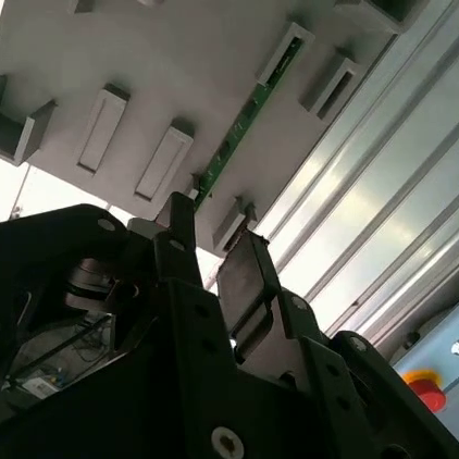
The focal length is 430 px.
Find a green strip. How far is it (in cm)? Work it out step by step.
Location: (261, 95)
Endpoints: (197, 196), (296, 38)
Size in the image = sqrt((296 - 197)^2 + (196 - 38)^2) = 186 px
Physical size: about 10.8 cm
Distance = focal length * physical size / size in the image = 430 * 10.8 / 186 = 25.0 cm
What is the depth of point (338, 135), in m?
0.287
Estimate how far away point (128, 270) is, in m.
0.117
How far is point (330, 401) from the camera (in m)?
0.085
